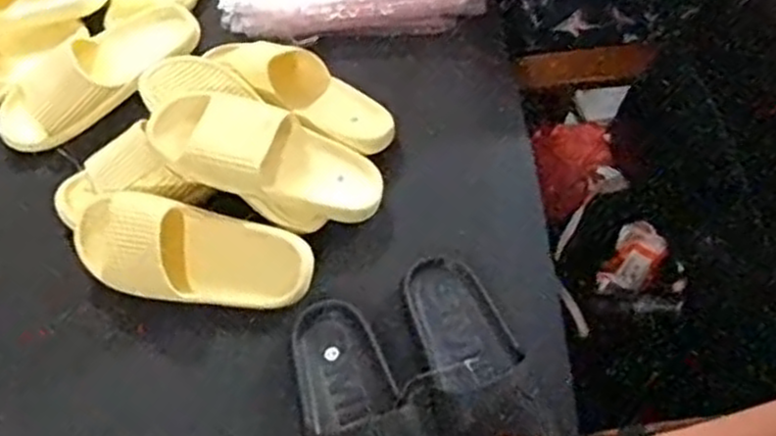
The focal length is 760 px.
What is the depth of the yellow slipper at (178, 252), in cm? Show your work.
Edge pixels: (74, 229), (310, 287)
Real span across the view ≈ 25.2 cm
Apparent span = sqrt((310 - 74)^2 + (287 - 229)^2) = 243 px
Distance from the camera = focal length * real span / apparent span = 760 * 25.2 / 243 = 78.8 cm
